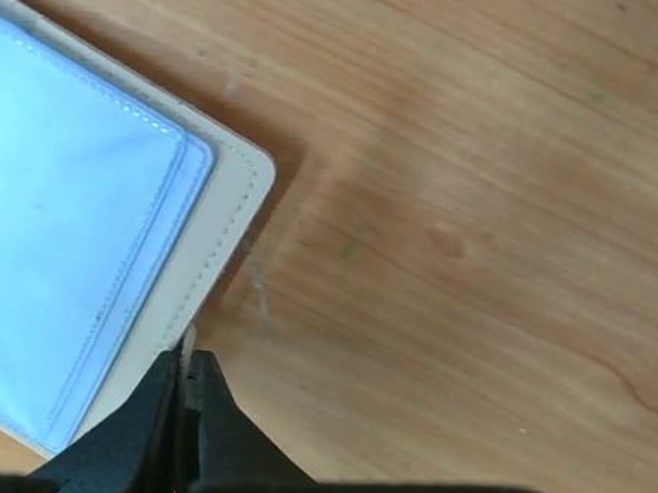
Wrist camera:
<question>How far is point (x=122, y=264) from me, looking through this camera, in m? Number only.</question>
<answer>0.144</answer>
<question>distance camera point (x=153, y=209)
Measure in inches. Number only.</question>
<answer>5.5</answer>
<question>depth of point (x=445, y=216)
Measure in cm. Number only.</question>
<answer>14.3</answer>
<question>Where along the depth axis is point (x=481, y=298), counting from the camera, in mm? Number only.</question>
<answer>149</answer>
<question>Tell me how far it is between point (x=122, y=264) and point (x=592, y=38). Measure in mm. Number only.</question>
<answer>105</answer>
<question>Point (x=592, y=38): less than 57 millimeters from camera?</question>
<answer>nope</answer>
